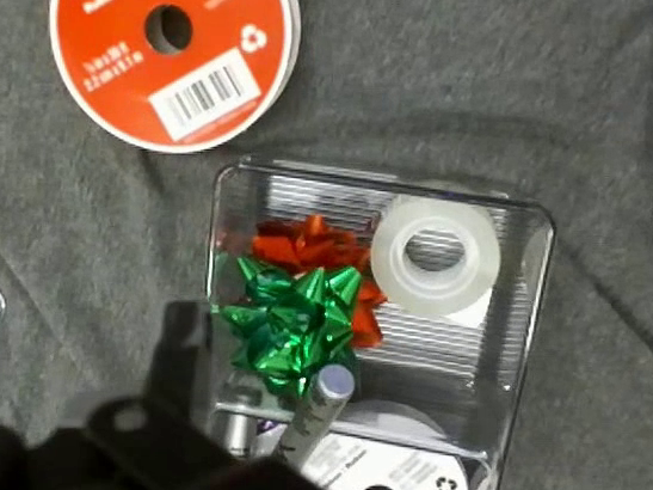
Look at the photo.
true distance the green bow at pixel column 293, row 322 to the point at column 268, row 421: 5.4 cm
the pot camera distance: no pot in view
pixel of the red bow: column 305, row 242
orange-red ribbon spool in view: yes
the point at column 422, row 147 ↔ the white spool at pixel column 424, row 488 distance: 14.7 cm
